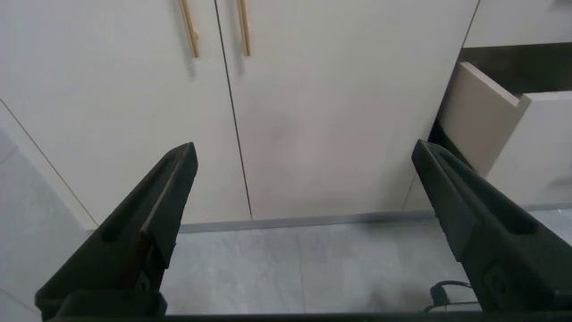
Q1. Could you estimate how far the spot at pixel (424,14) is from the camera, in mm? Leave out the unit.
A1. 552

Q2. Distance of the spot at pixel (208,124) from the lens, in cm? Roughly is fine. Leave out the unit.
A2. 72

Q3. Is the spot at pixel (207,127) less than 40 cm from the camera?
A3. No.

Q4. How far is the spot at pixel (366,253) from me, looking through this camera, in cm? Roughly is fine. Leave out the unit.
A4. 94

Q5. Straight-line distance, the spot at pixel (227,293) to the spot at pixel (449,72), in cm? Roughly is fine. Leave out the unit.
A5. 81

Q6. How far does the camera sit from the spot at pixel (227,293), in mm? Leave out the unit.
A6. 839

